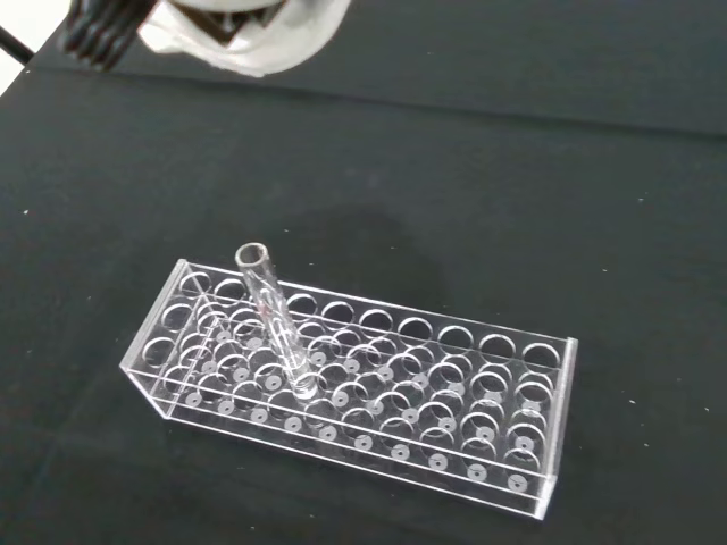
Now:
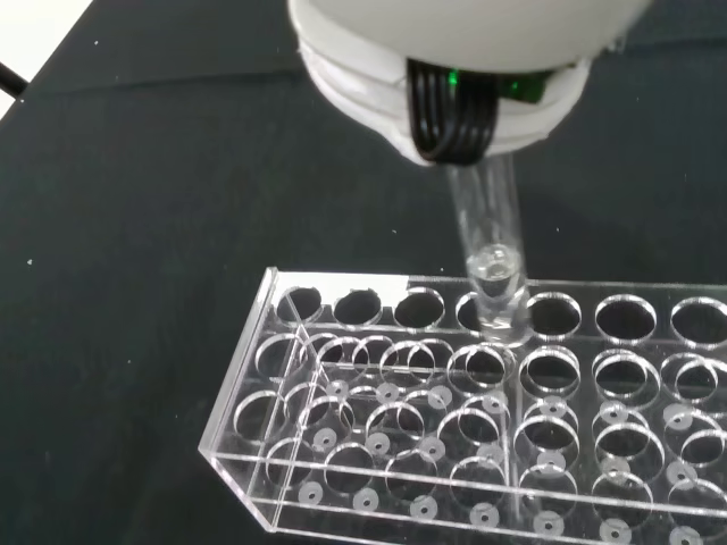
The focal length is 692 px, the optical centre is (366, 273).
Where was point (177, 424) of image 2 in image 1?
[116, 345]
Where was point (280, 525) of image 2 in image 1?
[172, 415]
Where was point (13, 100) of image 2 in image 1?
[21, 68]
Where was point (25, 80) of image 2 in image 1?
[32, 50]
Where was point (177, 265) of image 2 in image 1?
[130, 231]
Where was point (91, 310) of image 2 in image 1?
[65, 256]
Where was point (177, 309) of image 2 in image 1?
[126, 265]
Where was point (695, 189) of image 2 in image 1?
[487, 233]
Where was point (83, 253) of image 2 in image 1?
[63, 211]
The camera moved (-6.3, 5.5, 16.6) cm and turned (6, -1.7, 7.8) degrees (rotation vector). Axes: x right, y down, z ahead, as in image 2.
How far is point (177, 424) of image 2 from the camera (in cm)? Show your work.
Same point in image 1: (116, 345)
Lens distortion: small
Corrected for the turn = (116, 345) rotated by (-6, 1.7, -7.8) degrees = (152, 450)
Shift in y = 450 - 424 = 26 px
Pixels from centre = 450 - 273 = 177 px
Depth = (focal length * move down - pixels from centre * move ahead) / shift = (692 * 5.5 - 177 * 16.6) / 26 = (3806 - 2938.2) / 26 = 867.8 / 26 = 33.4 cm
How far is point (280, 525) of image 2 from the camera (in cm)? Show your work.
Same point in image 1: (172, 415)
Lens distortion: small
Corrected for the turn = (172, 415) rotated by (-6, 1.7, -7.8) degrees = (215, 515)
Shift in x = 215 - 280 = -65 px
Pixels from centre = 215 - 366 = -151 px
Depth = (focal length * move right - pixels from centre * move ahead) / shift = (692 * (-6.3) - (-151) * 16.6) / (-65) = (-4359.6 - (-2506.6)) / (-65) = -1853 / (-65) = 28.5 cm
